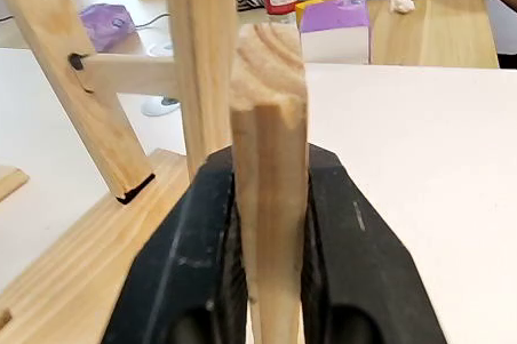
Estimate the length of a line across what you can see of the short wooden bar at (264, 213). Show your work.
True size ≈ 1.3 cm
Opposite edges: (239, 213), (304, 213)
Apparent size = 304 − 239 = 65 px
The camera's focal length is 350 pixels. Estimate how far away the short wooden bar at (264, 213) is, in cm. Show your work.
Distance from the camera = focal length × true size ÷ apparent size = 350 × 1.3 ÷ 65 = 7.0 cm
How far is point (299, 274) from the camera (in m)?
0.076
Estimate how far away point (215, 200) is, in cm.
6.8
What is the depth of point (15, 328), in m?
0.230
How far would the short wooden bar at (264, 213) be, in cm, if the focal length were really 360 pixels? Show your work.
Distance from the camera = focal length × true size ÷ apparent size = 360 × 1.3 ÷ 65 = 7.2 cm
